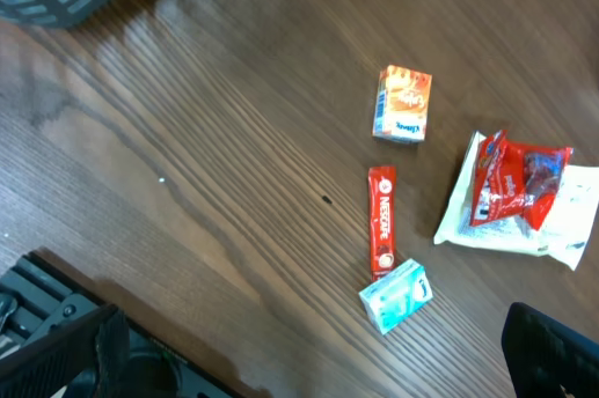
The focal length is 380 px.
1. To tow the grey plastic basket at (49, 4) toward the nearer side edge of the picture, do you pull it right? Answer in JSON.
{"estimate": "no"}
2. Which half of the photo, left or right, would you crop off to get rid of the packet at (399, 294)? Answer in JSON.
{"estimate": "right"}
